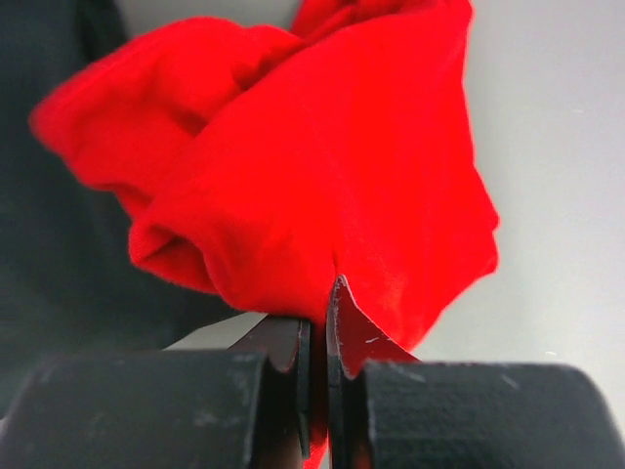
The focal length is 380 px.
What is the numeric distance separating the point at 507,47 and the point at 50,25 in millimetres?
270

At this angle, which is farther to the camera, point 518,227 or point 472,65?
point 518,227

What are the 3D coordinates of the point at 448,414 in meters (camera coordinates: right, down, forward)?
(0.011, 0.014, 0.030)

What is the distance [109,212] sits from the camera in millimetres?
210

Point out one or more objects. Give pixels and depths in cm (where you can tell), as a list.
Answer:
- black t-shirt (59, 195): 20.5 cm
- red cloth (312, 166)

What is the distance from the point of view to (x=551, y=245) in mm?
311

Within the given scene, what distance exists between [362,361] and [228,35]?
6.47 inches

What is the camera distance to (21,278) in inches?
8.01

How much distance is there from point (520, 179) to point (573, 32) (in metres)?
0.103

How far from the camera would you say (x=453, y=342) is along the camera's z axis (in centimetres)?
32.3

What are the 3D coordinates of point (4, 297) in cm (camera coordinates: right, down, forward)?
(-16.8, 3.3, 20.2)

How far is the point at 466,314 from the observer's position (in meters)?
0.316

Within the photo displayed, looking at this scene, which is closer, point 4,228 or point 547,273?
point 4,228

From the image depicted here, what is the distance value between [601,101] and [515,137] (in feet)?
0.238

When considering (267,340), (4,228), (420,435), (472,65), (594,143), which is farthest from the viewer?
(594,143)

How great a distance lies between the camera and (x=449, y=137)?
246 millimetres

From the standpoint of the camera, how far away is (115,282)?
216 mm

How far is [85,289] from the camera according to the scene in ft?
0.702
